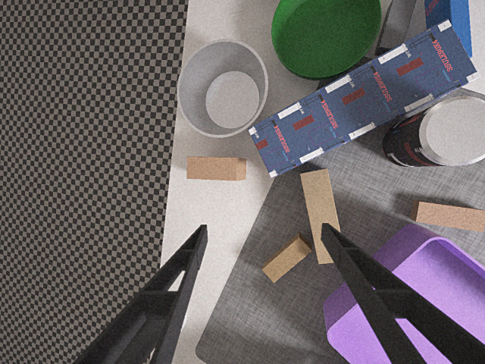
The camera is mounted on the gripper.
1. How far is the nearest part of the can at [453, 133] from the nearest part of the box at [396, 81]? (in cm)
~0.6 cm
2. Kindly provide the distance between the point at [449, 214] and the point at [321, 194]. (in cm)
~16.9 cm
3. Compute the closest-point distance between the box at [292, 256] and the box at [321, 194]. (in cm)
~0.5 cm
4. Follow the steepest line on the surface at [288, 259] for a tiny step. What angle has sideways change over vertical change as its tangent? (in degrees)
~90 degrees
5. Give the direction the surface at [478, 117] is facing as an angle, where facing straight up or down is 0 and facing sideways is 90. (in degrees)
~0 degrees
